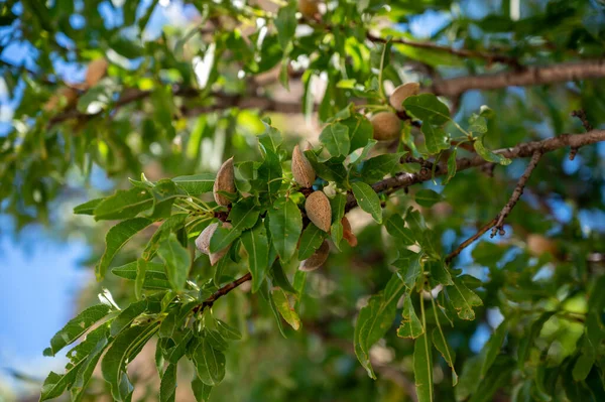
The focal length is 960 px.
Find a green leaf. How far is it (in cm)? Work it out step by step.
Location: (376, 320)
Edge pixels: (359, 361), (395, 275)
Span in pixels = √((395 - 359)² + (361 - 275)²) = 93 px
Physical span ≈ 7.1 cm
Distance from the camera = focal length · physical span / span in pixels = 960 · 7.1 / 93 = 73.3 cm
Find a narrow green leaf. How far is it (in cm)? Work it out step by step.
Location: (77, 327)
Edge pixels: (44, 353), (107, 305)
Span in pixels = √((107 - 44)² + (353 - 305)²) = 79 px
Physical span ≈ 5.4 cm
Distance from the camera = focal length · physical span / span in pixels = 960 · 5.4 / 79 = 65.6 cm
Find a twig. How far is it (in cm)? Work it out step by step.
Location: (451, 50)
Edge pixels: (366, 36), (519, 64)
Span in pixels = √((519 - 366)² + (64 - 36)²) = 156 px
Physical span ≈ 15.9 cm
Distance from the camera = focal length · physical span / span in pixels = 960 · 15.9 / 156 = 97.8 cm
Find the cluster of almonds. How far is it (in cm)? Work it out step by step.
Location: (311, 208)
Edge pixels: (218, 204), (347, 220)
Span in pixels = √((347 - 218)² + (220 - 204)²) = 130 px
Physical span ≈ 8.9 cm
Distance from the camera = focal length · physical span / span in pixels = 960 · 8.9 / 130 = 65.7 cm
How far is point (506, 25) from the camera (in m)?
1.037
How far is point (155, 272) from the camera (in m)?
0.681
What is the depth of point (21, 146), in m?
1.052
